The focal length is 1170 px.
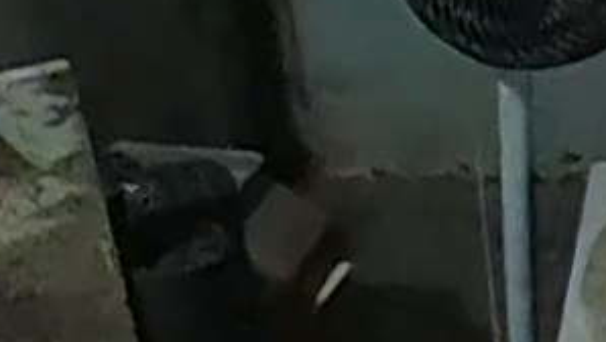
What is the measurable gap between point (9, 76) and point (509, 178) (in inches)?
25.20

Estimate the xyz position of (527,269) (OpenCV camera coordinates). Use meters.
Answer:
(0.256, 0.113, 1.325)

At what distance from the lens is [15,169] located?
2.996ft

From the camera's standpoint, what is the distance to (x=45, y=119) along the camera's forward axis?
2.976ft

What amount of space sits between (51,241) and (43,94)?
0.380 ft

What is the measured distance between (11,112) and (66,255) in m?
0.121

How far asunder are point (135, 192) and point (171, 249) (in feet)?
0.228

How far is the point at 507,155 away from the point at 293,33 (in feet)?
4.325

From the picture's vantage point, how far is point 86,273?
95.1cm

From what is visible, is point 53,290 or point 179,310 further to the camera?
point 179,310

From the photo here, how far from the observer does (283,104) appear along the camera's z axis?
2.833 meters

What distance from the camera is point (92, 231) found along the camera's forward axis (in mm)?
944

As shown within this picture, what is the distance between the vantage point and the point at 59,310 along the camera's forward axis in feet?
3.123

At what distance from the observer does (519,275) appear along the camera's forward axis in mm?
1338

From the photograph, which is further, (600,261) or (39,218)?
(600,261)

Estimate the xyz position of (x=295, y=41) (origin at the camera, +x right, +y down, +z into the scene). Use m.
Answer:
(-0.015, -0.282, 2.586)

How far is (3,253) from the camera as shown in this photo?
92.4 centimetres

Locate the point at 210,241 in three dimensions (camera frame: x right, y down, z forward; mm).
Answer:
(-80, 61, 1038)

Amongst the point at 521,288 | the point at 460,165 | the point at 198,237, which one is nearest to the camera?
the point at 198,237

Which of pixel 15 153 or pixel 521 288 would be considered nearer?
pixel 15 153

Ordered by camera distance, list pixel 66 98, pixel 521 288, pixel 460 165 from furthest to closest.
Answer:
pixel 460 165 > pixel 521 288 > pixel 66 98

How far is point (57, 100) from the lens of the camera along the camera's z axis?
2.963 feet

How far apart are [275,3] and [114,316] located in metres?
1.659
